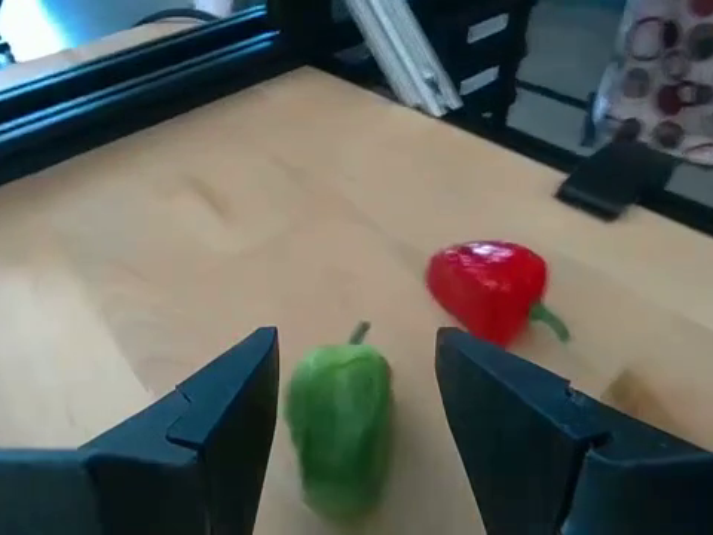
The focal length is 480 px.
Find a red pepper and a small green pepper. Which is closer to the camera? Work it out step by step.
Red pepper: pixel (490, 287), depth ≈ 13.0 cm
Small green pepper: pixel (339, 412), depth ≈ 9.7 cm
Comparison: 9.7 < 13.0
Answer: small green pepper
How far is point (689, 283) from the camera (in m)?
0.143
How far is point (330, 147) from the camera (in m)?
0.210
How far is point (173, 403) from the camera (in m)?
0.069
